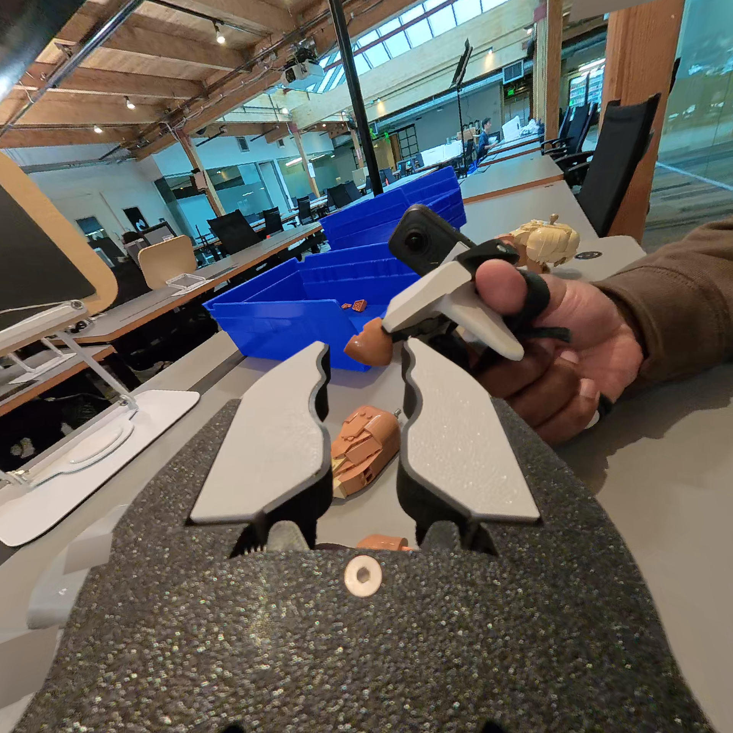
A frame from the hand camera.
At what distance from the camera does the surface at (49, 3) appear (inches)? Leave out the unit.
80.1

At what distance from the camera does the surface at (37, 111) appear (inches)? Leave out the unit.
173.2

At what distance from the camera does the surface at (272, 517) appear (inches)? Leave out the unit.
2.5

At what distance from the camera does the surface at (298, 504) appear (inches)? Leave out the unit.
2.7

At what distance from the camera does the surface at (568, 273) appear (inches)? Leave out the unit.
17.5

